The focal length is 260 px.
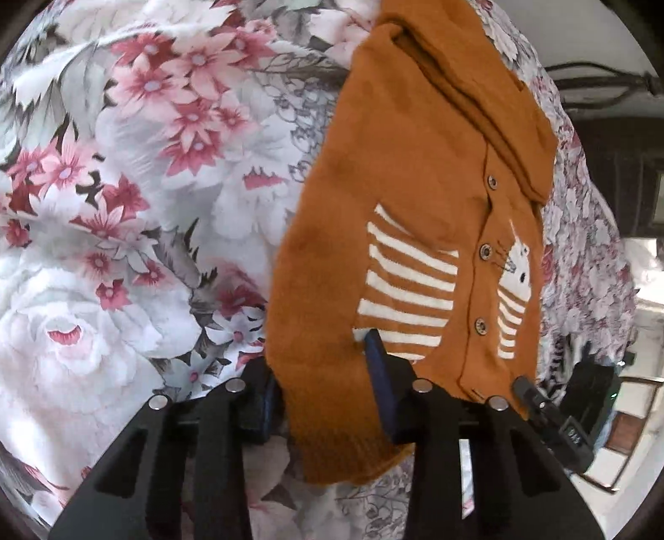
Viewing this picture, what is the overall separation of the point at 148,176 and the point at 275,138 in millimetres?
64

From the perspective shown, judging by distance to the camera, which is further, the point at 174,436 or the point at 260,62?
the point at 260,62

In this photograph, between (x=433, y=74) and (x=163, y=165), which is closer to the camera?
(x=163, y=165)

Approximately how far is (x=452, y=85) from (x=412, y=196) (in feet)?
0.51

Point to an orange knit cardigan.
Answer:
[415, 186]

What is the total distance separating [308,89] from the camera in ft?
0.39

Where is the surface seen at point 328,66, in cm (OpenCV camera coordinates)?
(-0.2, -12.5, 12.3)

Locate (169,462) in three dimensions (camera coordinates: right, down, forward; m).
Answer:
(-0.043, 0.051, 0.044)

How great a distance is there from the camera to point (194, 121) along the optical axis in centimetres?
9.0

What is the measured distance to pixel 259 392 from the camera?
0.07 m

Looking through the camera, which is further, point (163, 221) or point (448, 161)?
point (448, 161)

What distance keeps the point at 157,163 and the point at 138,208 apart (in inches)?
0.81

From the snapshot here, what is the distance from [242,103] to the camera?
10.1cm

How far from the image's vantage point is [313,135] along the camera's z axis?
0.12 m

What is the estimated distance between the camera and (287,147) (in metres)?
0.12

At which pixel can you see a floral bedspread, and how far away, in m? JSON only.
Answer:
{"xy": [141, 206], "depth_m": 0.083}

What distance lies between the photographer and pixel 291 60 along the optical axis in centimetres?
11.0

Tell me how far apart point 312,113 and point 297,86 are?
19 mm

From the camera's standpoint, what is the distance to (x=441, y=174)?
0.17m
